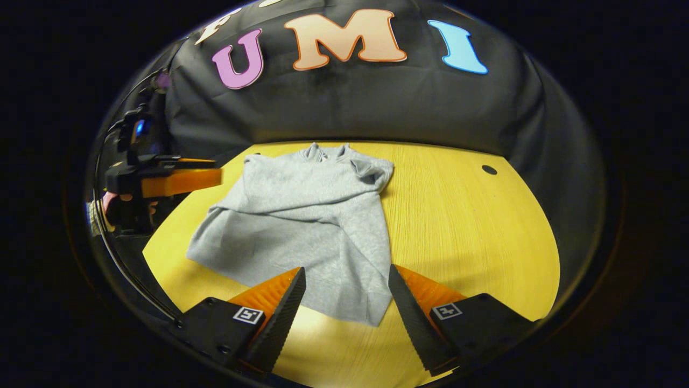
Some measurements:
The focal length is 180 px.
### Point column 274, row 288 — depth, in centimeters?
around 9.8 centimeters

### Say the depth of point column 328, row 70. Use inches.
around 15.6 inches

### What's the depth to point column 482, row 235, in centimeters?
around 21.8 centimeters

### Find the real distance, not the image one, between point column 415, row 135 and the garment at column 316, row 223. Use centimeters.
around 46.2 centimeters

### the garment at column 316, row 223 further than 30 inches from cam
nope

